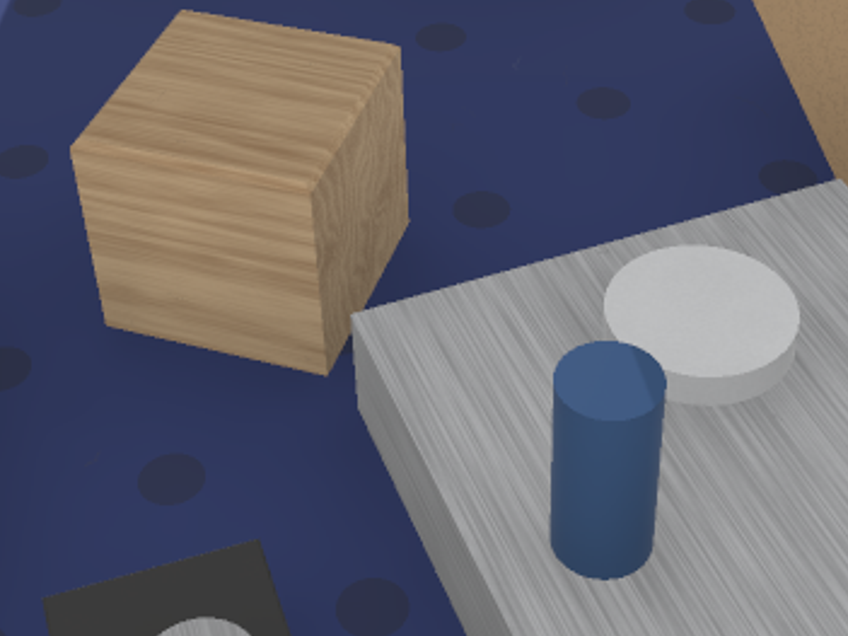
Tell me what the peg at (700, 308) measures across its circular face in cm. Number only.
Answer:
3.1
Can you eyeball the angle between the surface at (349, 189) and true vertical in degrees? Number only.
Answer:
0
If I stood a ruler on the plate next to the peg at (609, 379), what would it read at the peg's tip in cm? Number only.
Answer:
3.2
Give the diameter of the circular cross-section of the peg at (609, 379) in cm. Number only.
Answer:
1.5
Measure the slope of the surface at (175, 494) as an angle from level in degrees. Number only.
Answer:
0
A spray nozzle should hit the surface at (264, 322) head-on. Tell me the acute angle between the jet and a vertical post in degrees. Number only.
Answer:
90
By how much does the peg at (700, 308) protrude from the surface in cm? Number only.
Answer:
0.6
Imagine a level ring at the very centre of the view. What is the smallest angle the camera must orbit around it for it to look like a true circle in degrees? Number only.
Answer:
47
